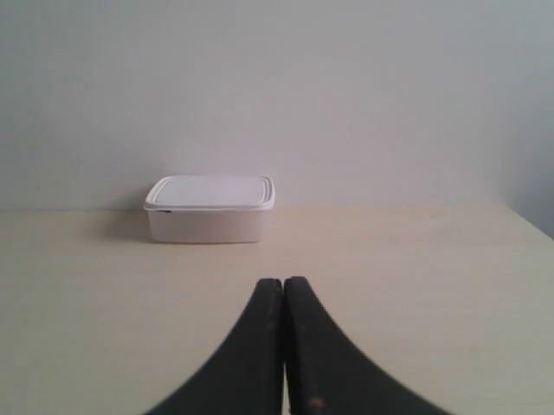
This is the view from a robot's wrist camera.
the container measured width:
17.7 centimetres.
